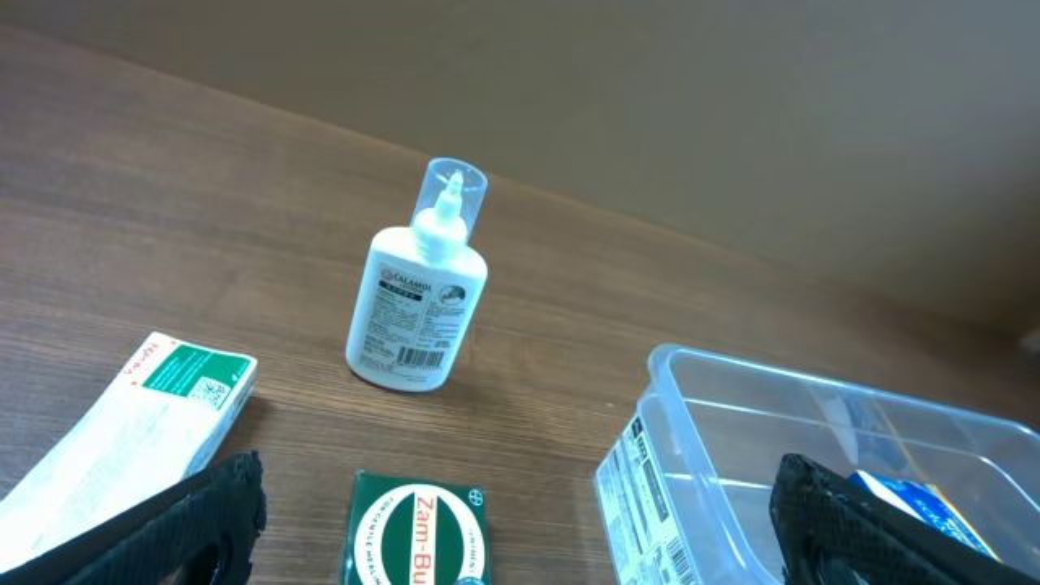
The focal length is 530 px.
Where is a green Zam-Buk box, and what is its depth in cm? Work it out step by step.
Location: (416, 528)
Edge pixels: (348, 528), (485, 528)
Apparent size = 485 - 348 = 137 px
Actual size ~ 5.8 cm
Depth = focal length * actual size / apparent size = 530 * 5.8 / 137 = 22.4 cm
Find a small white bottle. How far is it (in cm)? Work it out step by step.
Location: (424, 278)
Edge pixels: (369, 256), (480, 293)
Apparent size = sqrt((480 - 369)**2 + (293 - 256)**2) = 117 px
Actual size ~ 6.0 cm
Depth = focal length * actual size / apparent size = 530 * 6.0 / 117 = 27.2 cm
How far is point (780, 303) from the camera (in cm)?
63.3
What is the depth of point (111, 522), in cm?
6.8
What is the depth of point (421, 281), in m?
0.27
